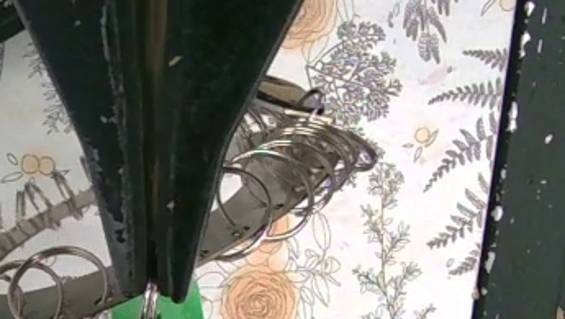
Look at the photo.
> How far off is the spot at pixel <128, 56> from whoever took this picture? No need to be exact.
9 centimetres.
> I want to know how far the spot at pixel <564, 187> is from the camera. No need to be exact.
39 centimetres.
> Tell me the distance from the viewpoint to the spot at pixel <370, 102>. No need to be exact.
36 centimetres.
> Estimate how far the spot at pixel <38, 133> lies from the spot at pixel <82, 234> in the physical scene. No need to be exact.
5 centimetres.
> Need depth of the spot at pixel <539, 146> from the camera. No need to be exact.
38 centimetres.
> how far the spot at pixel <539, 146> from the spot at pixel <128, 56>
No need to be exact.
33 centimetres.
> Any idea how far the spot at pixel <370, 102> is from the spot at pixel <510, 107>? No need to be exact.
7 centimetres.
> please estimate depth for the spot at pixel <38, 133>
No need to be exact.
33 centimetres.
